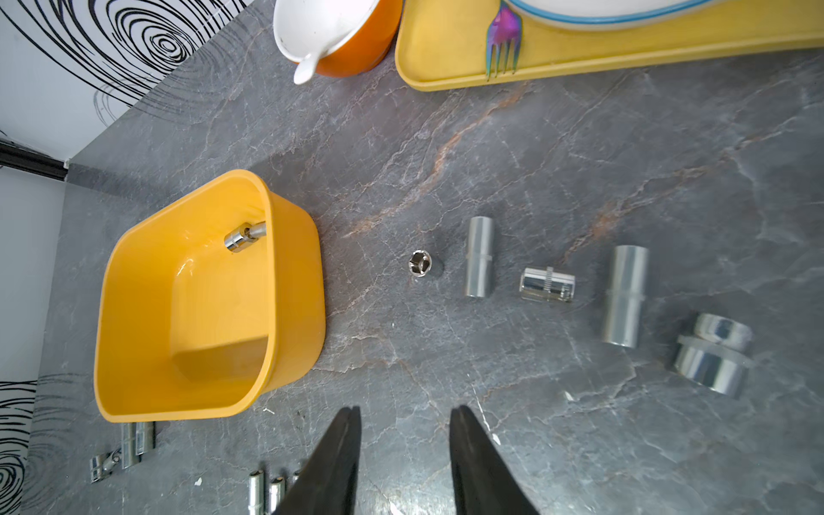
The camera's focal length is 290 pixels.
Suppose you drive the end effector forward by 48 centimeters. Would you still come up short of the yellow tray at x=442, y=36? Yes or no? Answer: No
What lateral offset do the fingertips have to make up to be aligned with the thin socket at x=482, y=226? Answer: Right 4.8 centimeters
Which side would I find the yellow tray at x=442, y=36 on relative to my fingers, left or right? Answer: Right
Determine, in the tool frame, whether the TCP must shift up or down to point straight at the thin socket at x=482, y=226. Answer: Up
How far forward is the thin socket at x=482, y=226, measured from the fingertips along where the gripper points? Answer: 10.8 centimeters
